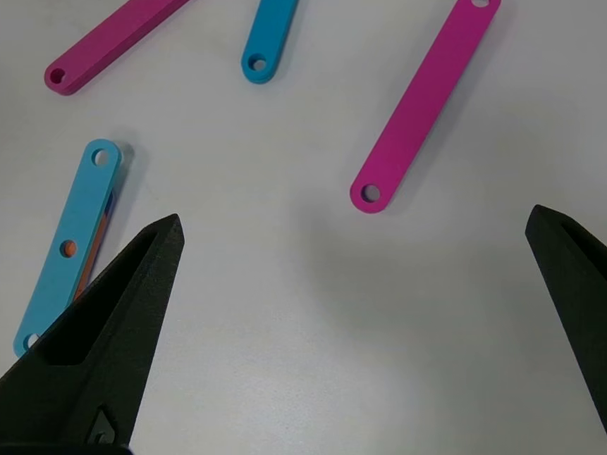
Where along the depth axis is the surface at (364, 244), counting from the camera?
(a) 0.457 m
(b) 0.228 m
b
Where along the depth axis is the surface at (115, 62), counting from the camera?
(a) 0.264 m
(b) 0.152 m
a
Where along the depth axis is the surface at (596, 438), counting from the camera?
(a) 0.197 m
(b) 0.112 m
a
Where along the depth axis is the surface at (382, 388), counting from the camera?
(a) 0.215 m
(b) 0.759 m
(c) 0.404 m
a
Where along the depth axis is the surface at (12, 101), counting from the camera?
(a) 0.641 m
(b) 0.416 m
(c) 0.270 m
c
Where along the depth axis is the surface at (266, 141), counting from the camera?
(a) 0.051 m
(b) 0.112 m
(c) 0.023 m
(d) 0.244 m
d
